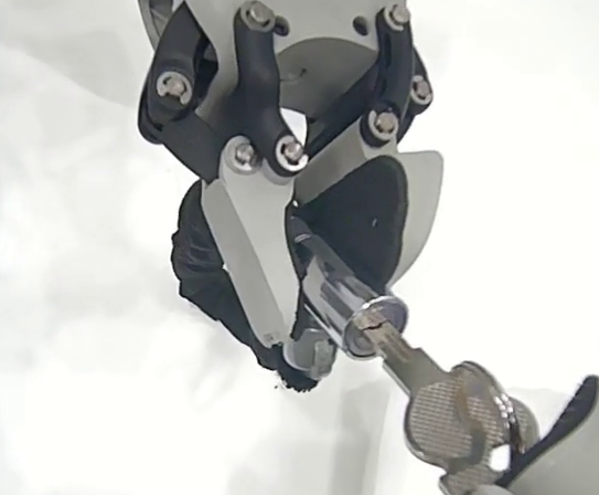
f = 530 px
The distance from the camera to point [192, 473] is 16 inches.
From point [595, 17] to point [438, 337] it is 11 inches.
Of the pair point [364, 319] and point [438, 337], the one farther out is point [438, 337].
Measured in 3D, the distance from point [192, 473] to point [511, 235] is 12 inches.
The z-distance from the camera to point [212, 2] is 6 inches.
